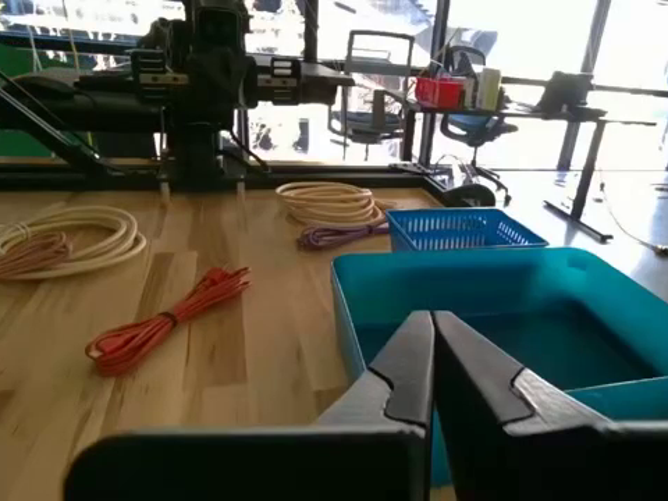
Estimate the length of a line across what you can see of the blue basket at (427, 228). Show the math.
Physical span ≈ 15.2 cm
Edge pixels: (390, 229), (526, 229)
Span in the image = 526 − 390 = 136 px
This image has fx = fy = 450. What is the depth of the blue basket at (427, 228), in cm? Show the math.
Depth = focal length × physical span / span in the image = 450 × 15.2 / 136 = 50.3 cm
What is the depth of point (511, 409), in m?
0.06
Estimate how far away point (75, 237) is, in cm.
50.0
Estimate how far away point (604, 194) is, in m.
3.99
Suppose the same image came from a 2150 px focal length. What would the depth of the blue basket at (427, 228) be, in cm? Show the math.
Depth = focal length × physical span / span in the image = 2150 × 15.2 / 136 = 240.3 cm
